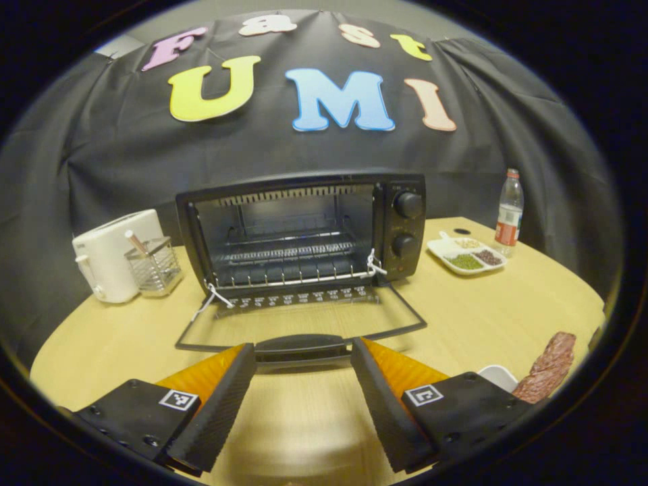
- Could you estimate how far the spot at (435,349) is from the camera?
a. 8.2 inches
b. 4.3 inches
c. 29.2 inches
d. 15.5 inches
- a.
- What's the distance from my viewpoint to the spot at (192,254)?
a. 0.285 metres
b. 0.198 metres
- a.
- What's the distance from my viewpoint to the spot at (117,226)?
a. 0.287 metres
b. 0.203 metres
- a.
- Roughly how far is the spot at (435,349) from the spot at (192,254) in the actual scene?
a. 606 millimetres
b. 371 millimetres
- b.
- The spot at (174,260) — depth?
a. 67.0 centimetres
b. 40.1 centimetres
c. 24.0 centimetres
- b.
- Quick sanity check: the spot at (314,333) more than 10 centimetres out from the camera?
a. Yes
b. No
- a.
